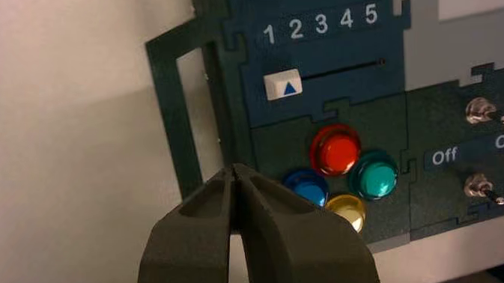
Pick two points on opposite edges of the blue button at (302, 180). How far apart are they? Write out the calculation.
True size ~ 2.8 cm
Edges: (288, 172), (328, 195)
Size in the image = sqrt((328 - 288)**2 + (195 - 172)**2) = 46 px
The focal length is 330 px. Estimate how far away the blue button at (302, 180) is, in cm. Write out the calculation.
Distance from the camera = focal length * true size / size in the image = 330 * 2.8 / 46 = 20.1 cm
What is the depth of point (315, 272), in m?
0.069
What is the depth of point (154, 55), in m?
0.178
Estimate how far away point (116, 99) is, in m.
0.252
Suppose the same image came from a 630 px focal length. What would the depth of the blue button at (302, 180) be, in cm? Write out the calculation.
Distance from the camera = focal length * true size / size in the image = 630 * 2.8 / 46 = 38.3 cm
